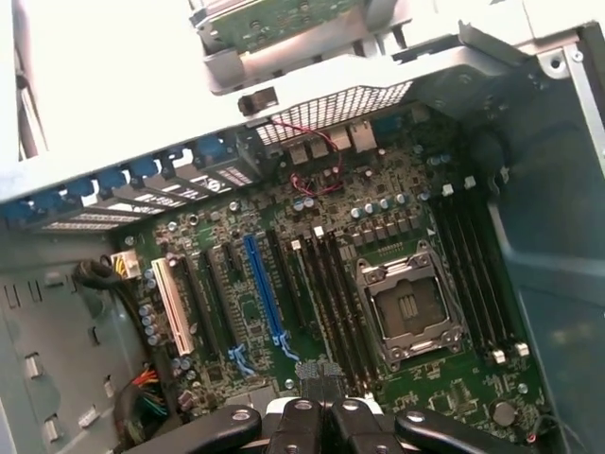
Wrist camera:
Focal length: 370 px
**Question:** What's the depth of the socket at (408, 307) in this frame, in cm? Roughly is fine. Tell me briefly.
**Answer:** I'd say 33 centimeters.

**Question:** How much distance lies between the socket at (408, 307) and the surface at (148, 288), point to point, in cm? Roughly is fine. Tell me briefly.
**Answer:** Best guess: 23 centimeters.

**Question:** dist the surface at (104, 109) to the surface at (522, 207), in cm? Roughly is fine. Tell me briefly.
**Answer:** It comes to 38 centimeters.

**Question:** Please tell me the depth of the surface at (315, 271) as seen from the camera. (in cm) Roughly is fine. Tell me briefly.
**Answer:** 33 centimeters, roughly.

**Question:** Does the surface at (28, 30) lie beyond 30 centimeters of the camera?
**Answer:** Yep.

**Question:** Could you estimate how far the surface at (242, 76) is from the camera, in cm? Roughly is fine. Tell me briefly.
**Answer:** It's about 35 centimeters away.

